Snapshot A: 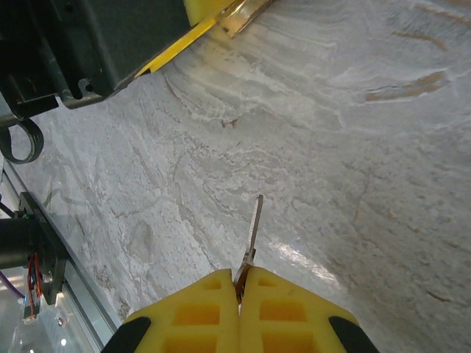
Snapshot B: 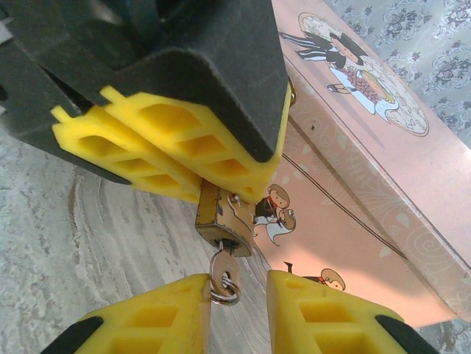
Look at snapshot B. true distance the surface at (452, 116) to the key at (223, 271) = 56 centimetres
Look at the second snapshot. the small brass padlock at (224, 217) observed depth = 9 centimetres
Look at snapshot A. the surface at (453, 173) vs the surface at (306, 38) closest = the surface at (453, 173)
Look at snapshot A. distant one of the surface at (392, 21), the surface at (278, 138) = the surface at (278, 138)
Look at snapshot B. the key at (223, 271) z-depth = 9 centimetres
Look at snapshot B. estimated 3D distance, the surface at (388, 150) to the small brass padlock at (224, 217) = 9 centimetres
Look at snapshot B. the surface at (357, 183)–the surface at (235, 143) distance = 7 centimetres
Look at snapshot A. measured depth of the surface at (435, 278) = 9 centimetres
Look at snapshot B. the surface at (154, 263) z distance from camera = 13 centimetres
